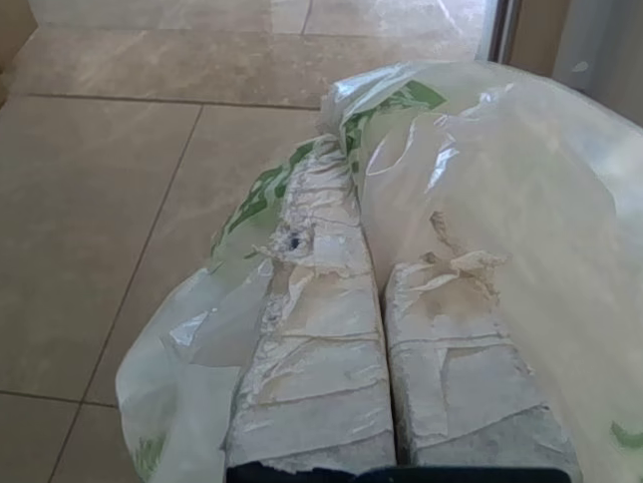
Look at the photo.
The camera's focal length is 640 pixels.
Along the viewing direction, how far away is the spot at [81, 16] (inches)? 57.6
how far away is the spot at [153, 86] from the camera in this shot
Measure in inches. 50.4
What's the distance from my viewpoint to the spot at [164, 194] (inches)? 42.6
